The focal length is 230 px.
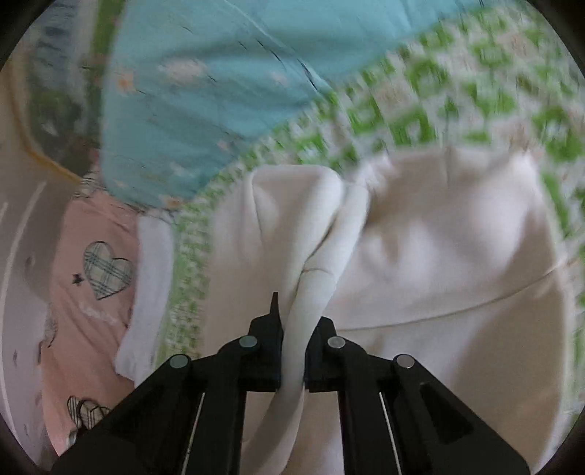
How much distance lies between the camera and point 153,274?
0.66 metres

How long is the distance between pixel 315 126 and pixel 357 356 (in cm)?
26.3

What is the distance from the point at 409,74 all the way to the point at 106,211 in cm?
92.8

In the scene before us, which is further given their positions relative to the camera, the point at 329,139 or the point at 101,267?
the point at 101,267

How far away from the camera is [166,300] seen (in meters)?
0.58

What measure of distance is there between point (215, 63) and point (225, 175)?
0.764 feet

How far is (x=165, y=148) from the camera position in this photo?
0.40 m

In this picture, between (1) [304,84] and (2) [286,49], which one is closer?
(2) [286,49]

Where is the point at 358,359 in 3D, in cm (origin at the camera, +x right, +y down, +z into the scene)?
(2.4, 4.2, 6.9)

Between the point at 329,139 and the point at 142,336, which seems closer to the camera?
the point at 329,139

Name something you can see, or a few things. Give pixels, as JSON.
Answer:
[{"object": "pink heart-print cloth", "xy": [91, 292]}]

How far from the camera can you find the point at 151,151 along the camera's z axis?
0.41m

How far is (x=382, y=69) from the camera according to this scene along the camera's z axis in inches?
7.00

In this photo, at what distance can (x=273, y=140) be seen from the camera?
1.041 ft

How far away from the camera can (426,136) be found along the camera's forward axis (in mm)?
146

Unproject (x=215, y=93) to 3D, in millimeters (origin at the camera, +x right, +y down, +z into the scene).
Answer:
(-116, -229, 281)

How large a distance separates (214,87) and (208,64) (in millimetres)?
43

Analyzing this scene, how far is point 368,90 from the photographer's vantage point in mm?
195
